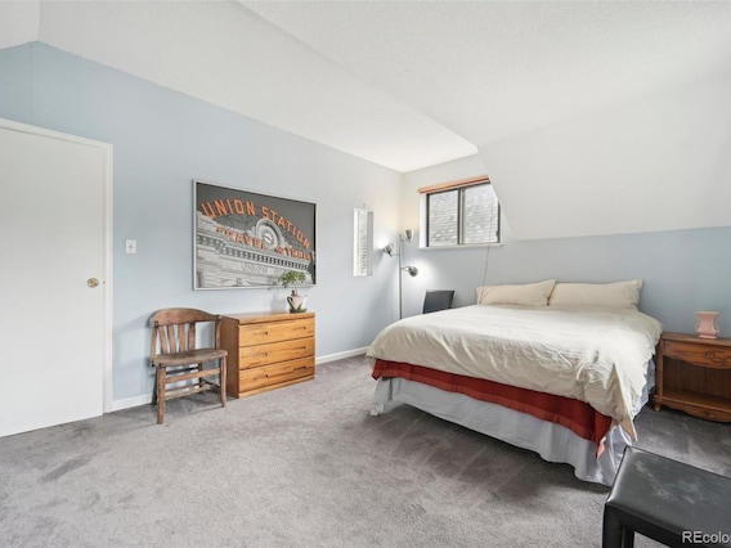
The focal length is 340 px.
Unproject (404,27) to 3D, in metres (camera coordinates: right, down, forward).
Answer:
(0.21, -1.34, 1.89)

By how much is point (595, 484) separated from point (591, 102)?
8.39 ft

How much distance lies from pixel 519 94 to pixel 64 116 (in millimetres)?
3253

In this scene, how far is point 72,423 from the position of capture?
2354 mm

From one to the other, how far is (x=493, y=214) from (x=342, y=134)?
210cm

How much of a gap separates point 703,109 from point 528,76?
4.24 ft

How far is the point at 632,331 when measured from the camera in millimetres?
2365

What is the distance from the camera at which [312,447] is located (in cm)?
211

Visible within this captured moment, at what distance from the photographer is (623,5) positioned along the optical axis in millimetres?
1756

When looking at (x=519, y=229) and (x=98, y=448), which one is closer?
(x=98, y=448)

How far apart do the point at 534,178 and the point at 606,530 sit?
313 centimetres

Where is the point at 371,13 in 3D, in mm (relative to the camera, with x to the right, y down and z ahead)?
(27, -1339, 1775)

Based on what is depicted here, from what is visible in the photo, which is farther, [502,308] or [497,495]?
[502,308]

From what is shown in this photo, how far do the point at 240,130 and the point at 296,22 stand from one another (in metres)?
1.69

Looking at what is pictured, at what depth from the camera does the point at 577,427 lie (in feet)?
5.87

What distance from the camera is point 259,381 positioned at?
3034 millimetres

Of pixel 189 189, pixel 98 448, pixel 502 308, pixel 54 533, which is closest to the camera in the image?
pixel 54 533

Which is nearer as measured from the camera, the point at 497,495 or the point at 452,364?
the point at 497,495

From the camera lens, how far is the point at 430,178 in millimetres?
4871

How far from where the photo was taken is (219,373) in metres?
2.73

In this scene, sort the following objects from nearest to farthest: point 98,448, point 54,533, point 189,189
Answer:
point 54,533 → point 98,448 → point 189,189

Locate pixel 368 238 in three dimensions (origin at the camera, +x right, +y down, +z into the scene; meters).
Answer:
(0.04, -0.49, 4.75)

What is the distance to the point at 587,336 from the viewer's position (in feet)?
6.83
